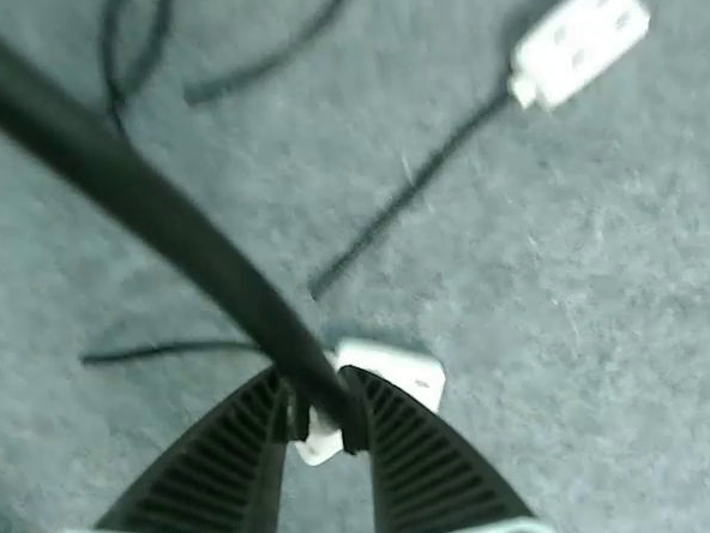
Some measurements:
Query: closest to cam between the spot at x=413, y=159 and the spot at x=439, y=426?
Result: spot at x=439, y=426
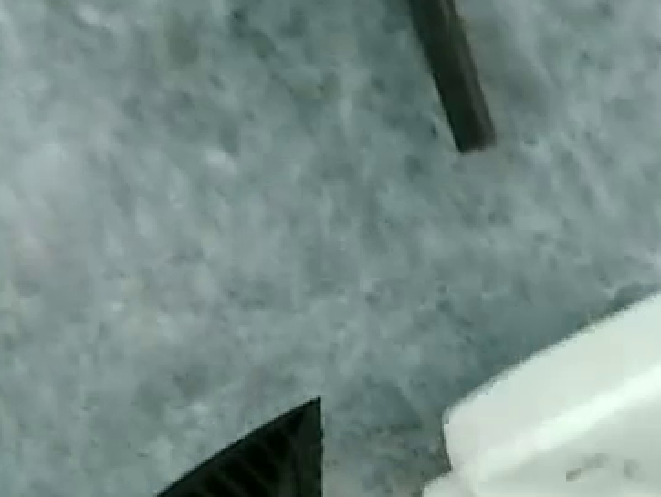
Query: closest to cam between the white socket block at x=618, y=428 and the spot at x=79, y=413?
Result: white socket block at x=618, y=428
